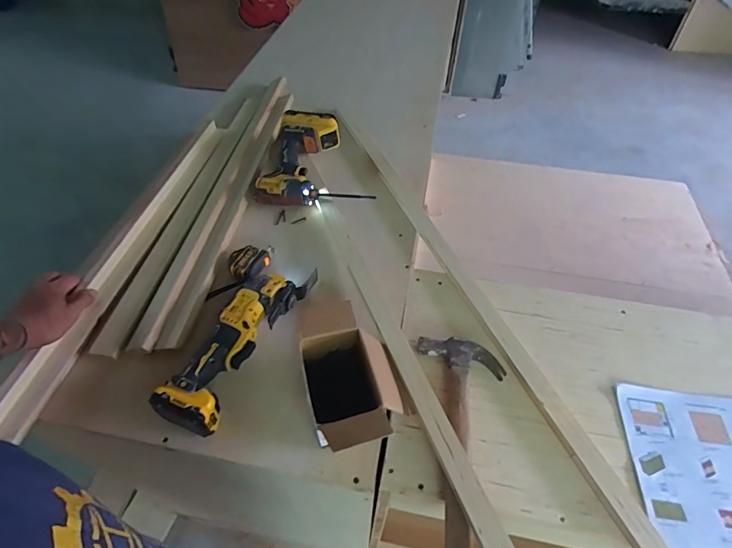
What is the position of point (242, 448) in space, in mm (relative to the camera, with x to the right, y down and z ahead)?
(-170, 242, 575)

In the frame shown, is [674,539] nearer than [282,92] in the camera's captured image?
Yes

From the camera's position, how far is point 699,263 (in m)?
1.851

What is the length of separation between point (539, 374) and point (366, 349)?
0.861 ft

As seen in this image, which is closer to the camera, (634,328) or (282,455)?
(282,455)

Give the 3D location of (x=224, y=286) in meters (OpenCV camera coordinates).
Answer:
(-0.246, 0.021, 0.722)

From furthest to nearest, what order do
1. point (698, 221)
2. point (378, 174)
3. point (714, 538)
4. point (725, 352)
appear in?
1. point (698, 221)
2. point (378, 174)
3. point (725, 352)
4. point (714, 538)

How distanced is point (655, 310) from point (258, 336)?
0.672 metres

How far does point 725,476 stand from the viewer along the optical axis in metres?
0.544

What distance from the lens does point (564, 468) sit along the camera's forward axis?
1.802 ft

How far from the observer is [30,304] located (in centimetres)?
58.3

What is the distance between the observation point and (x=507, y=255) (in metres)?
1.873

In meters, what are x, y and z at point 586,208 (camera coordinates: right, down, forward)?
(1.090, -0.323, 2.057)

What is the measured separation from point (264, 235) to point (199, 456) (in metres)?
0.404

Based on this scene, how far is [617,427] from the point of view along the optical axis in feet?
1.906

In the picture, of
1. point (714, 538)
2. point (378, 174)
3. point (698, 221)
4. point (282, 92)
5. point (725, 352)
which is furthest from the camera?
point (698, 221)

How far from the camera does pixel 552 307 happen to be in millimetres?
722

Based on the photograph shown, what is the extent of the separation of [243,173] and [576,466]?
0.804 m

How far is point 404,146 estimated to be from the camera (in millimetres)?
1091

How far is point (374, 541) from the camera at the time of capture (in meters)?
0.918

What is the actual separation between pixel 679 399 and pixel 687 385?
31mm

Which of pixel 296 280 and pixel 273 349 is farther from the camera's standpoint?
pixel 296 280

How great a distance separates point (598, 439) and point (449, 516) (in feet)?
0.785
